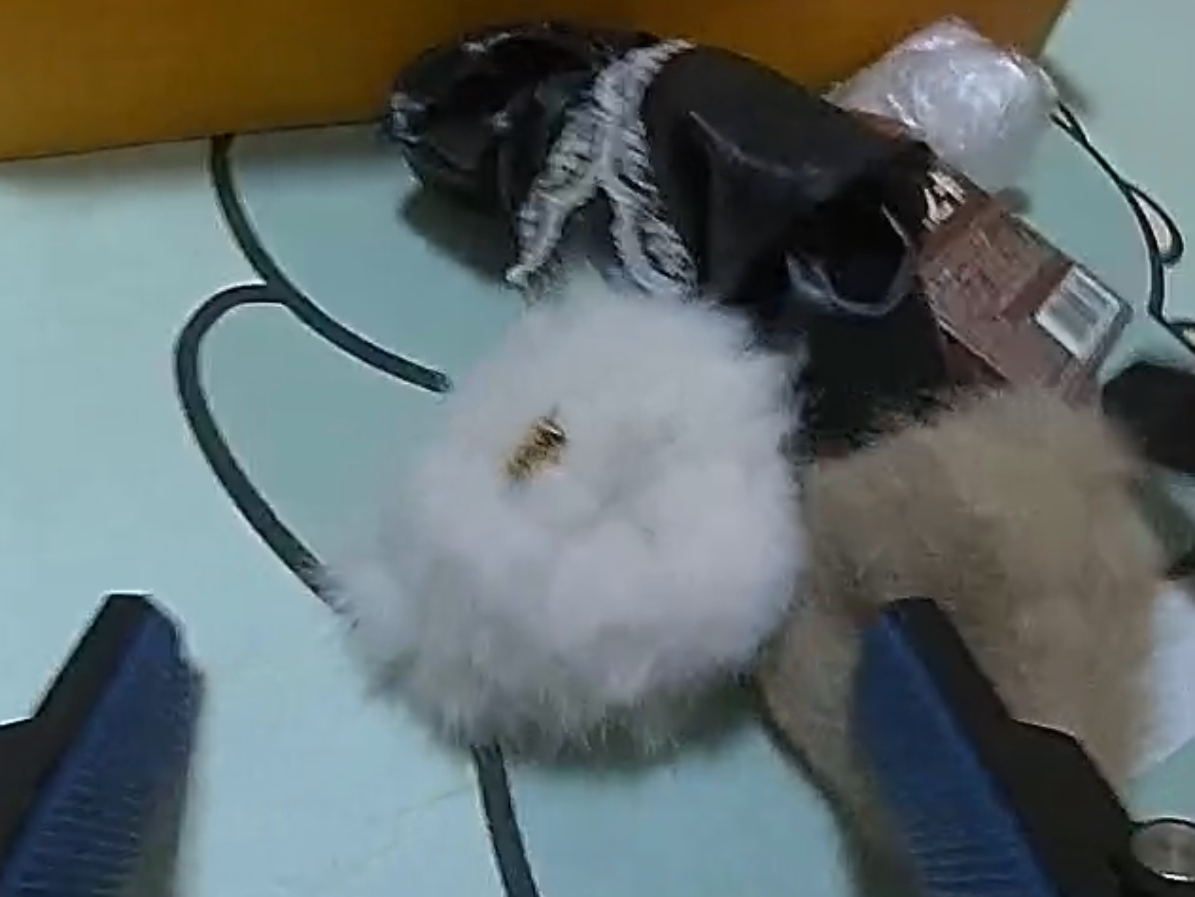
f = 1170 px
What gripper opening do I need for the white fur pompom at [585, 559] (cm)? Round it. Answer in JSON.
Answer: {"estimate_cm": 4}
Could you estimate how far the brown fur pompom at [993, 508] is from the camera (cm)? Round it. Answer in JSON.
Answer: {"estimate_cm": 12}
